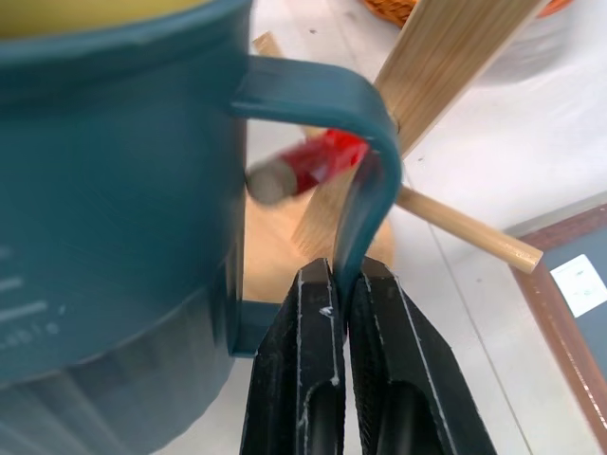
Query: Between the red-tipped peg at pixel [304, 164] and the spot at pixel [522, 75], how far is it, in mm? Roughly is fine.
Result: 328 millimeters
Query: Measured from the camera, is the spot at pixel [341, 248] farther than the spot at pixel [478, 369]?
Result: No
Query: What distance is the red-tipped peg at pixel [304, 164] from the camera at, in mm? Roughly is fine.
Result: 82 millimeters
Query: whats closer to the camera the spot at pixel [392, 316] or the spot at pixel [560, 320]
Result: The spot at pixel [392, 316]
